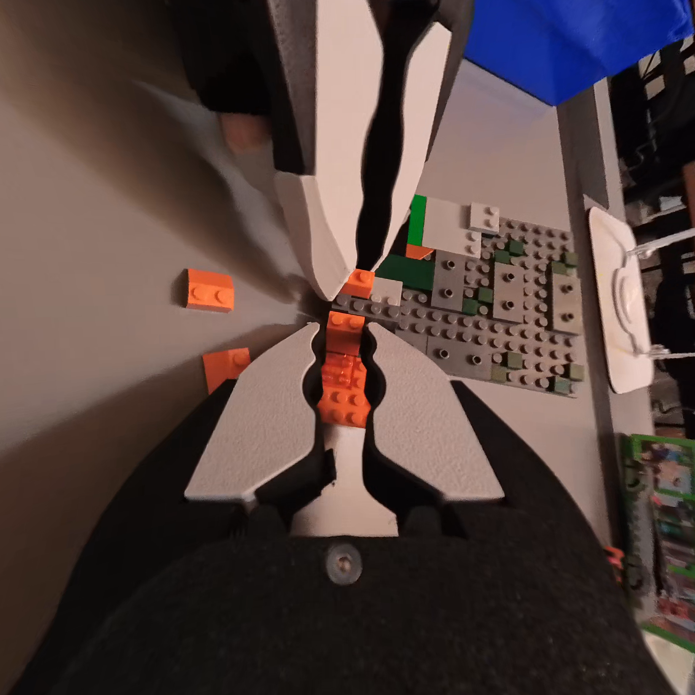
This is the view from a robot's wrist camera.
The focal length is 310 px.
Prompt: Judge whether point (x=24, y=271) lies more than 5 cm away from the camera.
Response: yes

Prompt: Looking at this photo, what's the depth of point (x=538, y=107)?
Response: Approximately 32.6 cm.

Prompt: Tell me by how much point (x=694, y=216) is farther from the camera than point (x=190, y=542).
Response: Point (x=694, y=216) sits 107.1 cm further back.

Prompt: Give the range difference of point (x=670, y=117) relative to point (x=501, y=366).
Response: Point (x=670, y=117) sits 106.7 cm further back.

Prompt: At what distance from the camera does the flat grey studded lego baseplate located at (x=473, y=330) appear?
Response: Around 15.5 cm.

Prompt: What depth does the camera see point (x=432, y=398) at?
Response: Roughly 8.8 cm.

